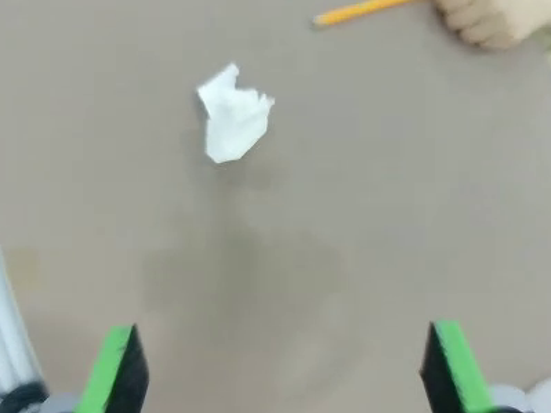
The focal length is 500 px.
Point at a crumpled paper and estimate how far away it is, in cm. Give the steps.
Location: (234, 112)
Endpoints: (199, 86), (256, 142)
Size in pixels = √((256 - 199)² + (142 - 86)²) = 80 px
True size ≈ 7.2 cm
Depth = focal length × true size / size in pixels = 500 × 7.2 / 80 = 45.0 cm
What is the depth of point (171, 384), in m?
0.42
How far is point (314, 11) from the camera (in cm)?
46.0
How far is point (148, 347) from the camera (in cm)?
41.5
